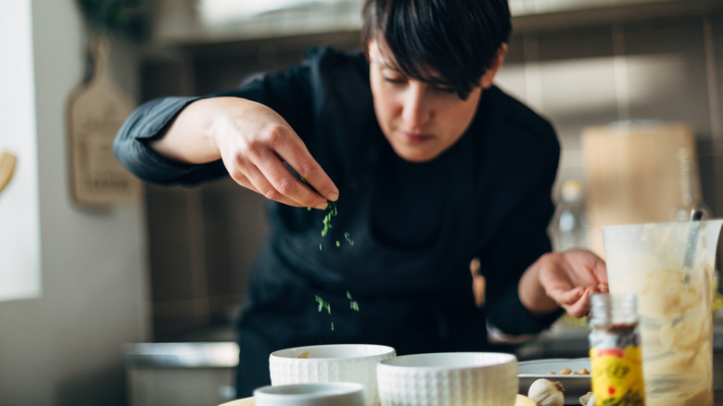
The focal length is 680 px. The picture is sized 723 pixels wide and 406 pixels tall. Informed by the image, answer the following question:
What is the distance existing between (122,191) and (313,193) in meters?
1.52

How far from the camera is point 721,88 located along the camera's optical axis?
225cm

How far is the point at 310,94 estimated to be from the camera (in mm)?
1138

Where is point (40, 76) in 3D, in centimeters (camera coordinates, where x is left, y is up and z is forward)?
(82, 32, 173)

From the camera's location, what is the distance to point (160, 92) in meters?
2.43

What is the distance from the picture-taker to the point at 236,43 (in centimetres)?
235

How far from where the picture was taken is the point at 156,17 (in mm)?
2197

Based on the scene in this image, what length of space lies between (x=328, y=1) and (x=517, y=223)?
1.21 metres

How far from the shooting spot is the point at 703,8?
2.20 metres

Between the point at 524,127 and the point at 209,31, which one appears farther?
the point at 209,31

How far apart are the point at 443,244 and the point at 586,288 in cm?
44

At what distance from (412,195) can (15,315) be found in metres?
1.03

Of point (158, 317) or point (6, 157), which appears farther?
point (158, 317)

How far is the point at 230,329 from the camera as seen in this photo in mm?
2199

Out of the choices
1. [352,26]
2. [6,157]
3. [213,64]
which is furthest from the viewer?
[213,64]

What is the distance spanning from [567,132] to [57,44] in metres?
1.63

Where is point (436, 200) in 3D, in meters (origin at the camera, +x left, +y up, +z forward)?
(-0.13, 0.00, 1.16)

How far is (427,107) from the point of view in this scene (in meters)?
0.91

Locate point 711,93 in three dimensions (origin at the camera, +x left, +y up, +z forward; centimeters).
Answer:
(-117, 37, 226)

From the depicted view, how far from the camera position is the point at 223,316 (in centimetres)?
241

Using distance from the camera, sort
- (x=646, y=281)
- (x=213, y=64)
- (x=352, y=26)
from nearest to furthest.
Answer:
(x=646, y=281) → (x=352, y=26) → (x=213, y=64)

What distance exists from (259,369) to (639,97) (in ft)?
5.60

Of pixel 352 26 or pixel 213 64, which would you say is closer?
pixel 352 26
